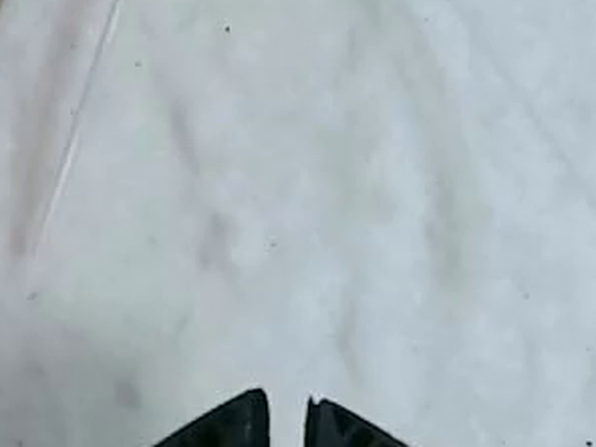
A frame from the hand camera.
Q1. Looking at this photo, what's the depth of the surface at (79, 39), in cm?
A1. About 21.4 cm.

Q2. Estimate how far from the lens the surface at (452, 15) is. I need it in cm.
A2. I'd say 24.4 cm.

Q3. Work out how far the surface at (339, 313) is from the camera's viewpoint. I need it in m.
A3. About 0.205 m.

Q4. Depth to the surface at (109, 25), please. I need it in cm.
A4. Roughly 21.7 cm from the viewpoint.

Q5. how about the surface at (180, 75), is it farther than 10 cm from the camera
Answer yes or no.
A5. yes

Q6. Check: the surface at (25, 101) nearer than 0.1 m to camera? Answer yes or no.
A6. no

